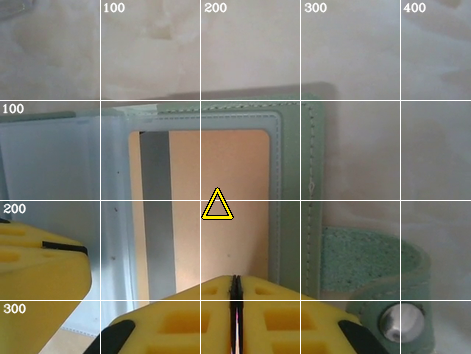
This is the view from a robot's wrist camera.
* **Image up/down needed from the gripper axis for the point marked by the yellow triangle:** Up.
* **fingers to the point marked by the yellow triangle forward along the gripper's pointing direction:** 2 centimetres.
